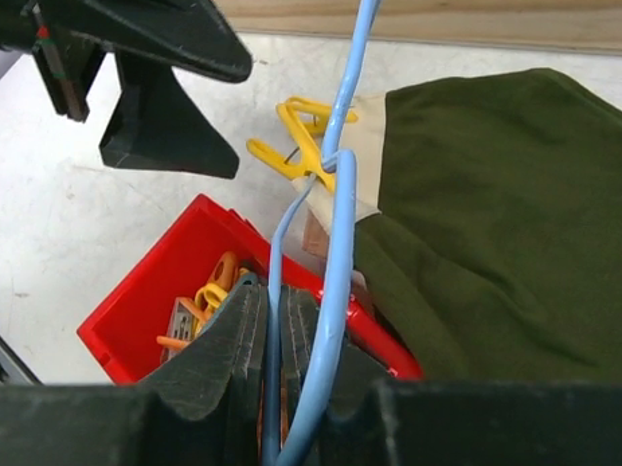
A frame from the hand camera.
> Find the distance between the surface at [230, 273] and the surface at [485, 427].
A. 93.9 centimeters
B. 55.6 centimeters
C. 32.9 centimeters
D. 158.6 centimeters
C. 32.9 centimeters
> What's the distance from my viewpoint to the surface at [230, 273]?
A. 35.5 centimeters
B. 64.3 centimeters
C. 19.6 centimeters
D. 116.5 centimeters
A. 35.5 centimeters
> How far is the surface at [214, 328] from the surface at [491, 55]?
A. 37.9 centimeters
B. 19.6 centimeters
A. 37.9 centimeters
> How much more distant from the viewpoint is the surface at [491, 55] than the surface at [302, 357]?
A. 7.9 centimeters
B. 12.6 centimeters
C. 20.2 centimeters
D. 32.2 centimeters
D. 32.2 centimeters
> From this vantage point, how far off is the surface at [214, 328]?
A. 5.6 centimeters
B. 10.5 centimeters
B. 10.5 centimeters
> how far away is the surface at [24, 372] from the camera in this shot
A. 42.6 centimeters
B. 20.4 centimeters
A. 42.6 centimeters
